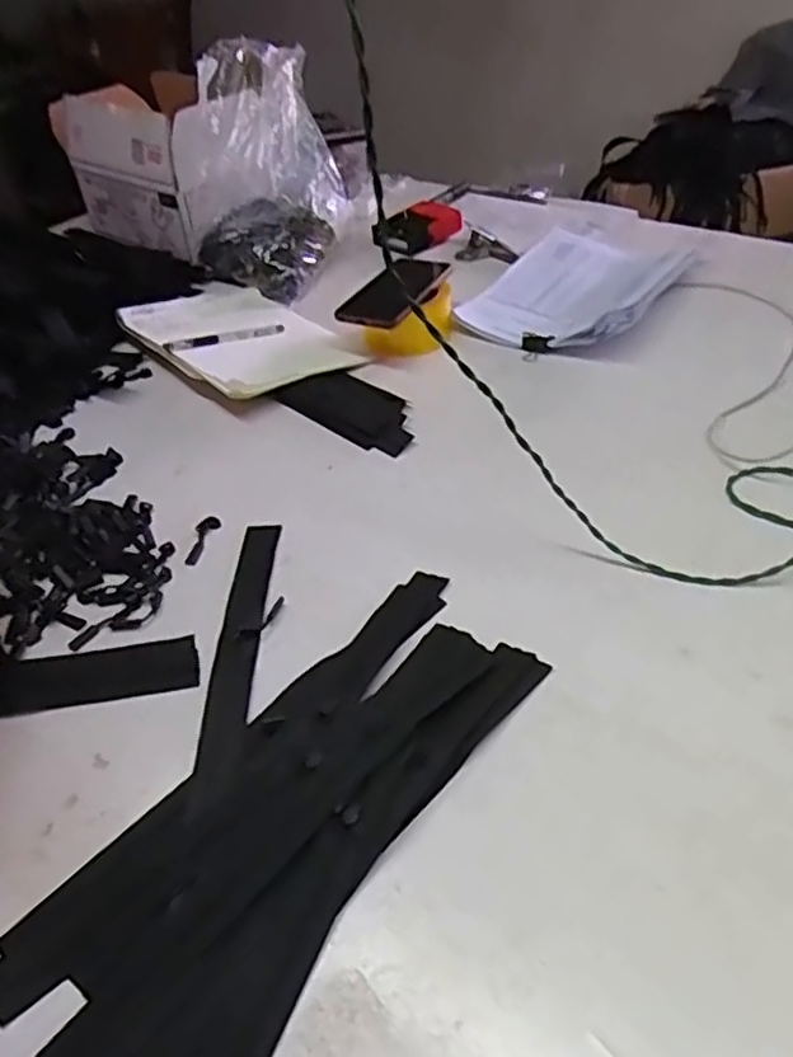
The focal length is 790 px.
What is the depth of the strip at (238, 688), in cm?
57.8
